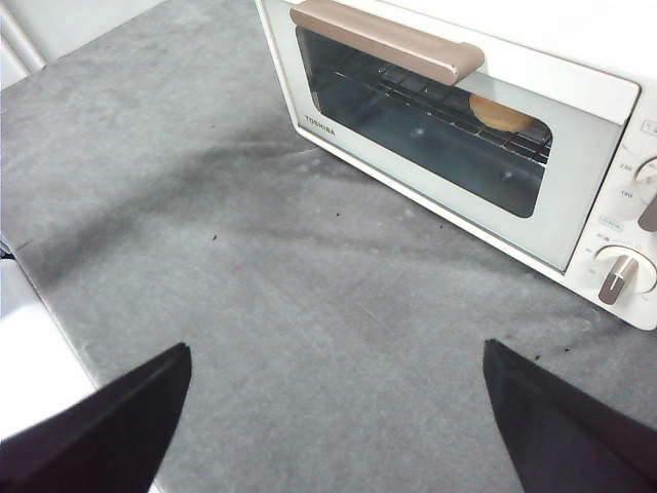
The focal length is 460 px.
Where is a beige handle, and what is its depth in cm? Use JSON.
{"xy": [443, 61], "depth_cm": 25.2}
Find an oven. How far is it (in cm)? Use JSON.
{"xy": [546, 202], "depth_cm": 30.5}
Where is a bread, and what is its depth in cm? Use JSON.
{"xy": [487, 112], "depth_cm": 31.6}
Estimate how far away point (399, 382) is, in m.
0.35
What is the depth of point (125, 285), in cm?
44.1
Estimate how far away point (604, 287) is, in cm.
28.6
